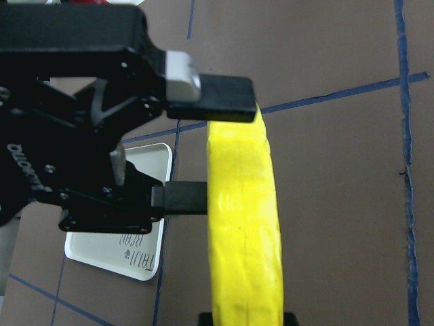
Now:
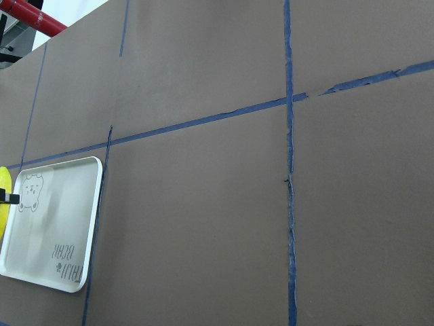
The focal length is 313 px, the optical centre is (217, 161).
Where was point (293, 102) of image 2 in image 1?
[410, 83]
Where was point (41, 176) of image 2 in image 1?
hidden
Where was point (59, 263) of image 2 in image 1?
[127, 250]
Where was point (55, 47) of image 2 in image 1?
hidden
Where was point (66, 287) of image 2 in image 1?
[135, 274]
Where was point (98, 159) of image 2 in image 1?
[168, 146]
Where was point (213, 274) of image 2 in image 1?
[308, 273]
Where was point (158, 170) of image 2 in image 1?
hidden
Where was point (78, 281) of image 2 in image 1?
[149, 269]
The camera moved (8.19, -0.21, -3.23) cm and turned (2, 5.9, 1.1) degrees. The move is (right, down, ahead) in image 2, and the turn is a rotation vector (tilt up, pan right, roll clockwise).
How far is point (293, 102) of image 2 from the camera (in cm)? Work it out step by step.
In image 1: (410, 83)
Lens distortion: small
Without the rotation = (410, 83) rotated by (-2, -5.9, -1.1) degrees = (365, 95)
Disparity in x = 365 − 293 = 72 px
Pixels from centre = 365 − 217 = 148 px
Depth = (focal length × move right − pixels from centre × move ahead) ÷ disparity = (313 × 8.19 − 148 × (-3.23)) ÷ 72 = (2563.47 − (-478.04)) ÷ 72 = 3041.51 ÷ 72 = 42.2 cm
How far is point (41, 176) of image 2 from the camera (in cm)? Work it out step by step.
In image 1: hidden, so can't triangulate
Estimated depth ≈ 79.2 cm
